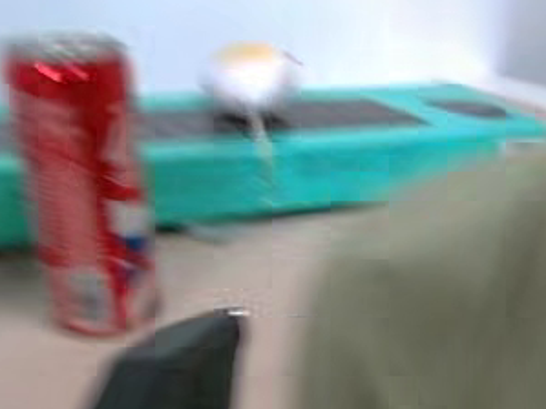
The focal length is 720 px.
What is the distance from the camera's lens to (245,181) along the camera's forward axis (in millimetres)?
469

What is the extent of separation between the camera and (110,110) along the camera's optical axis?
341 mm

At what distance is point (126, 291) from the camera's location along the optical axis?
0.361 meters

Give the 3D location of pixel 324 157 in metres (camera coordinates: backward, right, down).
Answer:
(-0.480, 0.034, -0.030)

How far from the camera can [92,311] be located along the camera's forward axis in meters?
0.359

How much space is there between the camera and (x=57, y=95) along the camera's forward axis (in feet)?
1.086

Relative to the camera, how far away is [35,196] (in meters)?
0.345

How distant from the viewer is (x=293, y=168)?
47.5cm

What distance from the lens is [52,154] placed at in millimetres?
337

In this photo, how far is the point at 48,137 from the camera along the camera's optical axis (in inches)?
13.20

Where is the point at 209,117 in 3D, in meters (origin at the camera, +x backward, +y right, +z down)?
(-0.534, -0.043, -0.060)
